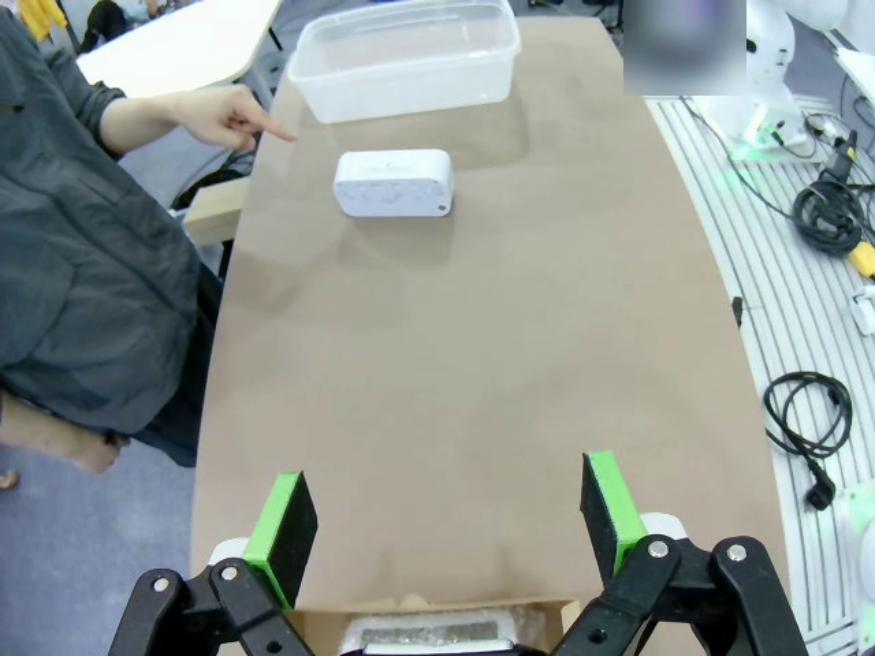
From the camera, how far is the unwrapped clock at (393, 182)?
Options: 25.2 centimeters | 53.7 centimeters | 114.6 centimeters
53.7 centimeters
What length does the unwrapped clock at (393, 182) have?
Options: 6.9 centimeters | 13.6 centimeters | 9.7 centimeters | 4.9 centimeters
13.6 centimeters
